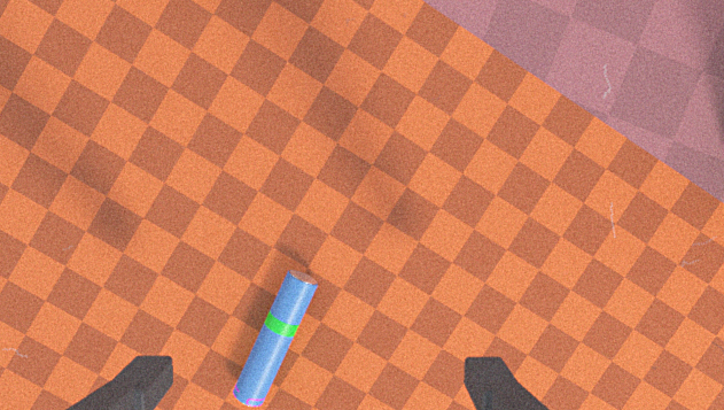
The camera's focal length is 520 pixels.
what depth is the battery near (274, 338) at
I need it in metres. 0.162
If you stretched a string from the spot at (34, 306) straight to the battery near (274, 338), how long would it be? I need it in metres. 0.079
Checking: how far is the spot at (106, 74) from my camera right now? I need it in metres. 0.160
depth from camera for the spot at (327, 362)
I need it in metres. 0.175
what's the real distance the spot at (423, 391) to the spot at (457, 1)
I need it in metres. 0.129
